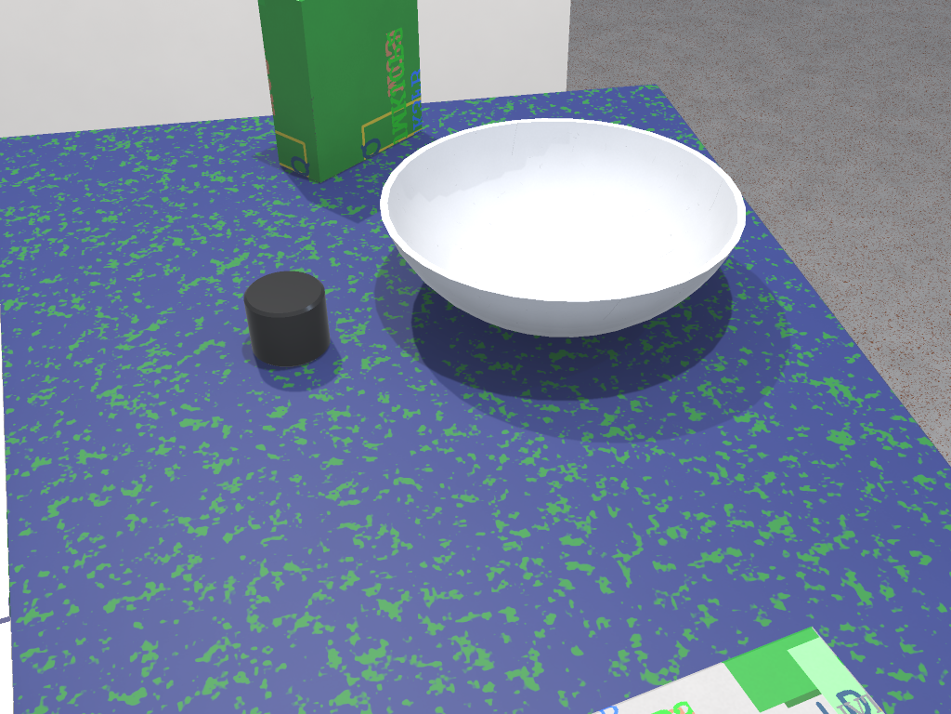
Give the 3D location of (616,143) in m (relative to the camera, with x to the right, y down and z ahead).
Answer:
(0.062, -0.094, 0.468)

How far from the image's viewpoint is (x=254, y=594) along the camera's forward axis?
315mm

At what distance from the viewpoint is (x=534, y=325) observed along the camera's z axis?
38.0 cm

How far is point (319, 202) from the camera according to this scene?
0.499 m

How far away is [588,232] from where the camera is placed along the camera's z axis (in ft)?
1.534

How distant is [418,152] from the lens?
44.8 cm

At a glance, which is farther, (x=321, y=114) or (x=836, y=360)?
(x=321, y=114)

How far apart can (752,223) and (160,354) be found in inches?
10.47

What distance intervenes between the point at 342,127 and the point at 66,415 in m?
0.202

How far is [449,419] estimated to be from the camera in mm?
377

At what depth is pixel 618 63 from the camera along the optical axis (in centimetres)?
228.0

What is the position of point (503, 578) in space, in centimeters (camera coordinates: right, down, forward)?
(0.9, 6.7, 32.0)

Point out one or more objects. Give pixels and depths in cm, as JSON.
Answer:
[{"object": "cylinder", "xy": [287, 318], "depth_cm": 38.6}]

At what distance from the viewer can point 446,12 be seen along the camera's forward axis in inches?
31.38

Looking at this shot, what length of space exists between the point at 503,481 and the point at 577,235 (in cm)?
15.2

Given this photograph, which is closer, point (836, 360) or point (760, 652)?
point (760, 652)

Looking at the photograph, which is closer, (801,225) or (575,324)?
(575,324)

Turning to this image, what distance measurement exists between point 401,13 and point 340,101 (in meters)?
0.054
